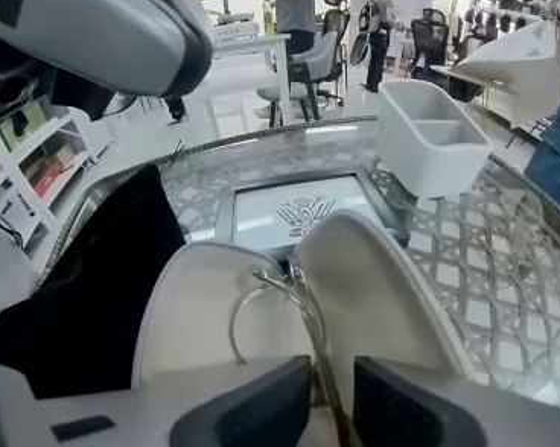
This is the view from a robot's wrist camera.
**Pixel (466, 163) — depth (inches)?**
approx. 6.8 inches

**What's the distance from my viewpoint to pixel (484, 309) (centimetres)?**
approx. 12.5 centimetres

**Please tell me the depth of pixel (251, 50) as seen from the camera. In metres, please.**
approx. 1.000 metres

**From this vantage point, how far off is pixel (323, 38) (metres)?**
approx. 1.281 metres

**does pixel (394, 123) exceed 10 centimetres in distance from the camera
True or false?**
true

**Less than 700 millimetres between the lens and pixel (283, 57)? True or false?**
false

